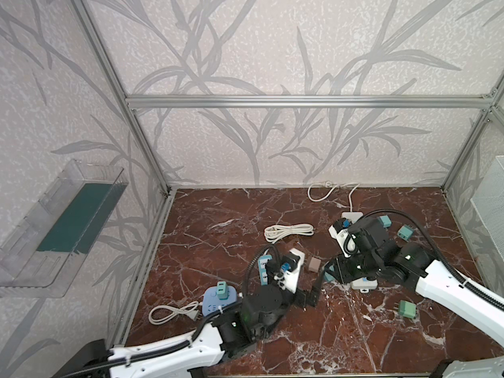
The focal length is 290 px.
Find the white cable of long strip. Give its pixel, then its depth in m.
(357, 184), 1.256 m
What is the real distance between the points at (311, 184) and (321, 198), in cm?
11.2
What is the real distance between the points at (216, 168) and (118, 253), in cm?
47.9
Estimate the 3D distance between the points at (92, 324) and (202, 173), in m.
0.654
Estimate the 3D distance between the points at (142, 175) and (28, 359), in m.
0.672
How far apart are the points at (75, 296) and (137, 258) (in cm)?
30.4
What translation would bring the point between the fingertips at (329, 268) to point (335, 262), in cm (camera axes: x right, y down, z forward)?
0.1, -3.2, -10.1
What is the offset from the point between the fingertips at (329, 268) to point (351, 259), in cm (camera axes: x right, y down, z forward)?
3.9, -3.9, -10.6
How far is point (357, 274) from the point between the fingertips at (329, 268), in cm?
12.1
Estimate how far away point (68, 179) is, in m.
0.748
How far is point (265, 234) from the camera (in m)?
1.073
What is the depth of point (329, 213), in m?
1.163
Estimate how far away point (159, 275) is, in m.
0.995
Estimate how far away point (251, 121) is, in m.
1.058
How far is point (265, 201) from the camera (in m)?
1.207
